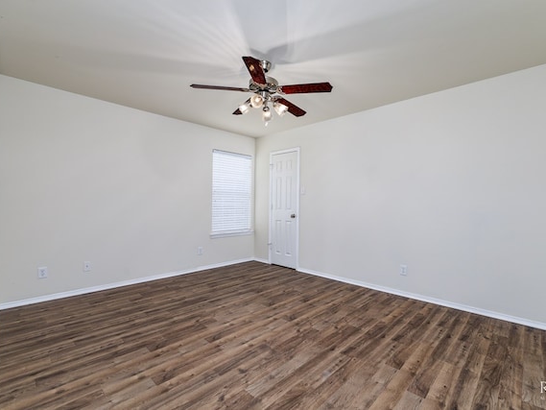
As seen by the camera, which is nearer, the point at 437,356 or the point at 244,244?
the point at 437,356

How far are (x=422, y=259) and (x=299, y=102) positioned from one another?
2.55m

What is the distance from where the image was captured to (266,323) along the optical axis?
2.71 m

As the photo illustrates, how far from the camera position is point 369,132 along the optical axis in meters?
3.80

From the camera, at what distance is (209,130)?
484 cm

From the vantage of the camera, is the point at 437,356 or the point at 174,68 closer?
the point at 437,356

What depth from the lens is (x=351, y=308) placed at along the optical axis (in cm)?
305

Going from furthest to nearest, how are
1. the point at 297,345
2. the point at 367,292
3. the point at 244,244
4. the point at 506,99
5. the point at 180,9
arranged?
the point at 244,244, the point at 367,292, the point at 506,99, the point at 297,345, the point at 180,9

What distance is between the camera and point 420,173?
332 cm

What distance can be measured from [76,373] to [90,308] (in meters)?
1.32

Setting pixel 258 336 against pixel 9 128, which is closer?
pixel 258 336

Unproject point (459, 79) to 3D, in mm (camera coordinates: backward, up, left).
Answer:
(-2809, 1346, -2000)

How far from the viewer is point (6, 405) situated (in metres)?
1.66

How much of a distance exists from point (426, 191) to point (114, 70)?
3742 mm

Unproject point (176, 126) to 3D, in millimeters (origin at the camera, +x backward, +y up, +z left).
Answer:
(-4413, 1259, 1542)

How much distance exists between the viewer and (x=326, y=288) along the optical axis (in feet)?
12.4

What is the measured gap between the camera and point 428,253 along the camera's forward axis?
3.25 metres

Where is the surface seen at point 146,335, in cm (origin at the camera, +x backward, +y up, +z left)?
(-249, -118, 113)

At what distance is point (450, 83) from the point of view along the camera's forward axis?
290 centimetres

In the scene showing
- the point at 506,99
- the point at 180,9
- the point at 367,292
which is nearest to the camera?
the point at 180,9

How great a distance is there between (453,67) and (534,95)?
848mm

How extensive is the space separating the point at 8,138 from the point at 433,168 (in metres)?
4.87

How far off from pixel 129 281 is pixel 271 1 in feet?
12.6
